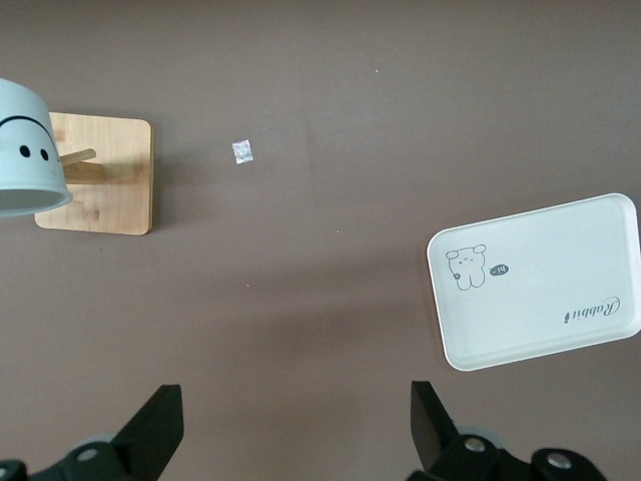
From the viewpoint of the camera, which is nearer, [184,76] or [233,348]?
[184,76]

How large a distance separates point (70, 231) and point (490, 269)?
0.614 metres

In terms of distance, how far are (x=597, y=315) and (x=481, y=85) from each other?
38.1cm

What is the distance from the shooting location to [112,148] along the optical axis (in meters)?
0.535

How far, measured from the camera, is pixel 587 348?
58.4 centimetres

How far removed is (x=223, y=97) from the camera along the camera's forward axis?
0.538m

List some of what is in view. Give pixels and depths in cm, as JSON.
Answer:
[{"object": "tray", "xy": [541, 280], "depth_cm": 56.9}, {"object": "small pale scrap", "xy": [241, 150], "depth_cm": 54.7}]

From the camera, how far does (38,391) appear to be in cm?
58.8

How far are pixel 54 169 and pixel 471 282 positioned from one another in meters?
0.517

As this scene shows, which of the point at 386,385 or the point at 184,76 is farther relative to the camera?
the point at 386,385

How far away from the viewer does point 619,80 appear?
53.8cm

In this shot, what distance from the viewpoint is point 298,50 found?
0.531 m

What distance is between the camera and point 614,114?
0.544 meters

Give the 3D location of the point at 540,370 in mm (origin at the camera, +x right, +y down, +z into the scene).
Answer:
(332, 192, 589)

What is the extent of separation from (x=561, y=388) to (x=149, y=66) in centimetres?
76.9

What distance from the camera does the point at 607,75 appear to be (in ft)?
1.764

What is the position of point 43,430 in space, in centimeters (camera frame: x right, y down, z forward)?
(-43.4, 28.7, 59.6)
